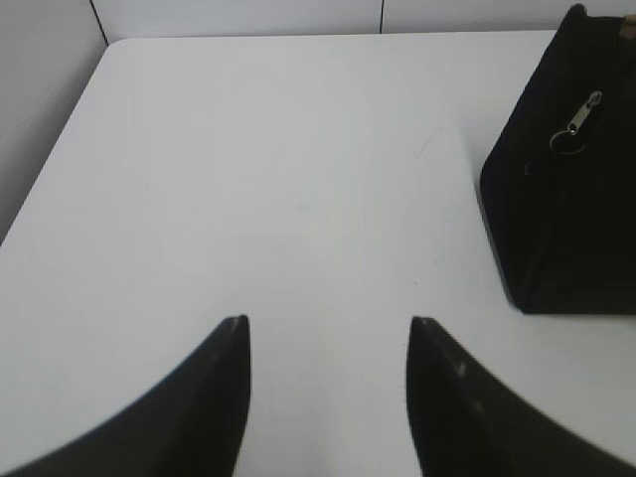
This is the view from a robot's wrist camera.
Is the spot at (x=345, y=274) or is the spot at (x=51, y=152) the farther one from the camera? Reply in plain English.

I'd go with the spot at (x=51, y=152).

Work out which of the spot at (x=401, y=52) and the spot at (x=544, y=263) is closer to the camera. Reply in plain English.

The spot at (x=544, y=263) is in front.

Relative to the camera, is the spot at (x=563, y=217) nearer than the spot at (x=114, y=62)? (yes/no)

Yes

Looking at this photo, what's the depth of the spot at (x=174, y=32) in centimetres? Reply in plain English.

Maybe 71.5 cm.

